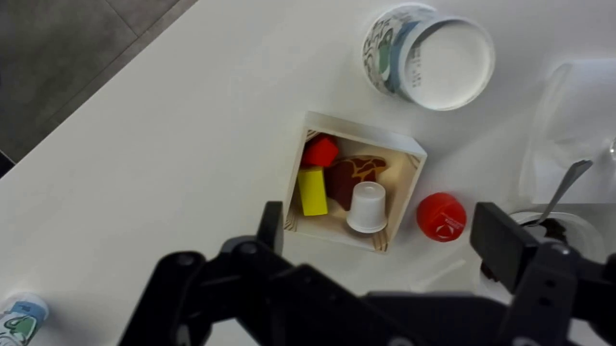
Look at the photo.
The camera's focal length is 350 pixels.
Edge to edge, how wide is the pod at [367, 206] in cm? -> about 4.0 centimetres
What is the length of the pod at [367, 206] at its widest or tallest, whichever is longer in cm? -> about 6.2 centimetres
how far is the pod at [367, 206] from the box at [364, 131] in real life
(in cm) -> about 8.6 centimetres
